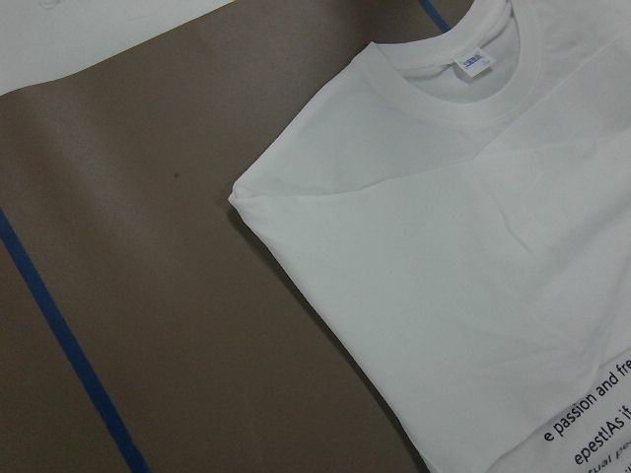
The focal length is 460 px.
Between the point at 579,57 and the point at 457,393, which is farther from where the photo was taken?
the point at 579,57

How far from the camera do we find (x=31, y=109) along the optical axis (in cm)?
34.9

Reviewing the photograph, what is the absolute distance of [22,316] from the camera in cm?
30.9

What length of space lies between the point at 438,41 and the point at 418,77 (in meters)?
0.044

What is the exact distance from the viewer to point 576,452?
323mm

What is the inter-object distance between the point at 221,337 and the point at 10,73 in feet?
1.207

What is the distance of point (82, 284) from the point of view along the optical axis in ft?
1.048

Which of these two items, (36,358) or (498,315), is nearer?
(36,358)

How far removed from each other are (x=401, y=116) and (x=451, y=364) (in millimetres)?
203

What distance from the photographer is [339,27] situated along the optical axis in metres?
0.405

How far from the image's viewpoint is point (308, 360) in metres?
0.324

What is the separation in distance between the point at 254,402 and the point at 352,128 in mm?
224

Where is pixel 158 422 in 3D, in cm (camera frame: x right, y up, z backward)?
(-10.4, -12.1, -30.2)

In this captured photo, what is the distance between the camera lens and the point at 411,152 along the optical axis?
0.379 metres

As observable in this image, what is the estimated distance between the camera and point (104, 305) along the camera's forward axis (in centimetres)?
31.7

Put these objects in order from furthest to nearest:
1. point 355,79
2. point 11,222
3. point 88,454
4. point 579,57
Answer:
point 579,57, point 355,79, point 11,222, point 88,454

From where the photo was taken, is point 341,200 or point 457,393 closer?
point 457,393

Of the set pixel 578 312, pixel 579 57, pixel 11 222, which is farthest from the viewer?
pixel 579 57

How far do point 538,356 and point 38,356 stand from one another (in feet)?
1.154

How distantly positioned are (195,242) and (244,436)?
0.454ft

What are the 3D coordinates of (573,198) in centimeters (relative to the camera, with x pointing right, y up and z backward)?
(21.5, 3.4, -38.3)

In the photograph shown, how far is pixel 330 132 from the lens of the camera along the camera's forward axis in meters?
0.374

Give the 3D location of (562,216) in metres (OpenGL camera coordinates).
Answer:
(0.203, 0.019, -0.378)
